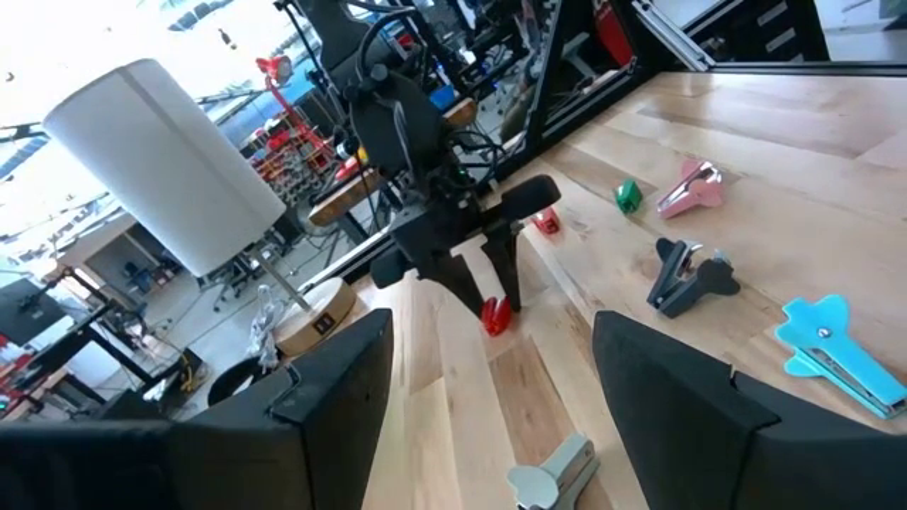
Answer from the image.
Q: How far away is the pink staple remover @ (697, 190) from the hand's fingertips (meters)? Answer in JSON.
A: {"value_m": 0.338}
